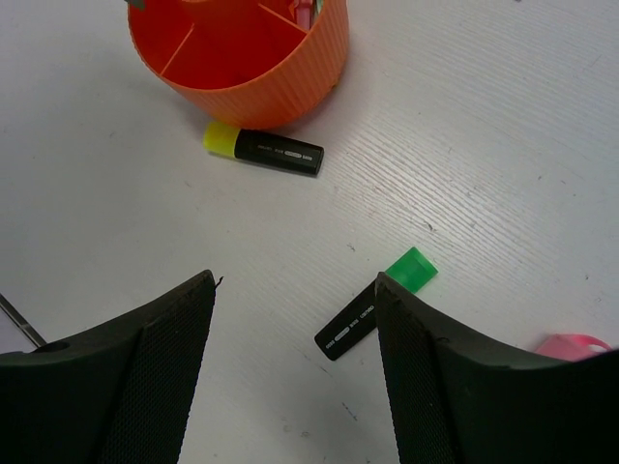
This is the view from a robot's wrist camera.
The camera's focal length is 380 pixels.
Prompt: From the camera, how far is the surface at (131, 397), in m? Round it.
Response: 0.08 meters

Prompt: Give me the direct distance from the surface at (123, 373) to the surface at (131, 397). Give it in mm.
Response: 7 millimeters

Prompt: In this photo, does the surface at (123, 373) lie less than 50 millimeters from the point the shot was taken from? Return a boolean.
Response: False

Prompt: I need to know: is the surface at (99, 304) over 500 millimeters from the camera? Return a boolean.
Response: False

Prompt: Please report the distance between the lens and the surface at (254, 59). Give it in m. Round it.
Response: 0.28 meters

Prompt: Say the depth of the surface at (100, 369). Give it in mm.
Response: 69 millimeters

